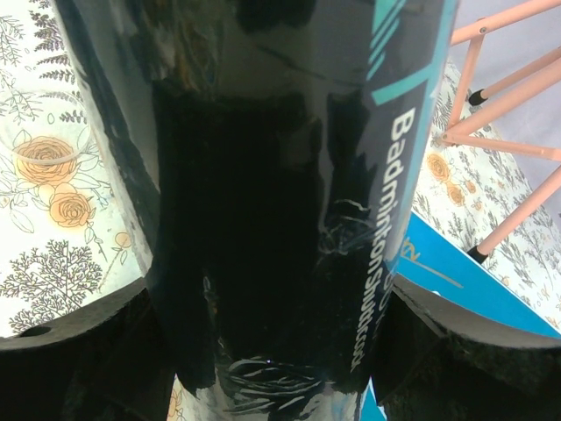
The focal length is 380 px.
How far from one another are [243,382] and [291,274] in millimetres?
34

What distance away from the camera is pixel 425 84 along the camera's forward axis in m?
0.055

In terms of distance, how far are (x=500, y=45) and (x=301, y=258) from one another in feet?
2.111

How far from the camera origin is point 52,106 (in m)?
0.288

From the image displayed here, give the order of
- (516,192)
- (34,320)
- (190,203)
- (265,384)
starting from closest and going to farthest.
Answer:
(190,203)
(265,384)
(34,320)
(516,192)

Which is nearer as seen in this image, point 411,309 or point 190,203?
point 190,203

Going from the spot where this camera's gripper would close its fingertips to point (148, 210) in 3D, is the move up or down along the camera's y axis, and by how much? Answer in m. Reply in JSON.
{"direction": "up", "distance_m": 0.020}

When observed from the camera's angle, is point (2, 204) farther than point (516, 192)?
No

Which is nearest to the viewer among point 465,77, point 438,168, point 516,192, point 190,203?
point 190,203

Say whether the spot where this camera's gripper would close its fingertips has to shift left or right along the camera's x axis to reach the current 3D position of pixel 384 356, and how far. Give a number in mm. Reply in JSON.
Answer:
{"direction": "right", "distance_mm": 33}

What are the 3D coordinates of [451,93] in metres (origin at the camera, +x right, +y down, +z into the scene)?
(0.254, -0.173, 0.564)

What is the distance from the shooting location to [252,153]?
5.3 centimetres

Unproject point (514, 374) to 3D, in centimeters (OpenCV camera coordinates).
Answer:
(3.1, 2.2, 5.0)

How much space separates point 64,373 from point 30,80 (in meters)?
0.305

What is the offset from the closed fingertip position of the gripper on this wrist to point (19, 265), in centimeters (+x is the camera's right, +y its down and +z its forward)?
(-16.6, 1.6, 9.1)

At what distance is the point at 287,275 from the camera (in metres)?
0.065

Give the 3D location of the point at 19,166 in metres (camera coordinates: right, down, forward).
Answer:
(-0.184, -0.031, 0.262)

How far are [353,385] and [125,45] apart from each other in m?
0.093

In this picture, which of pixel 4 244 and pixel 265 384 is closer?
pixel 265 384

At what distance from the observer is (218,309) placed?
0.071 metres

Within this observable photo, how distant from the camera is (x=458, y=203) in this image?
475 millimetres

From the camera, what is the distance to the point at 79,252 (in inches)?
10.21

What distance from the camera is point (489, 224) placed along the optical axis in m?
0.491

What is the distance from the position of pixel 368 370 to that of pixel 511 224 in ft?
1.184

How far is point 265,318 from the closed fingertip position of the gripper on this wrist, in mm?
78

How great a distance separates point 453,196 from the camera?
475 mm

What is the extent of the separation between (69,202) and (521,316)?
18.37 inches
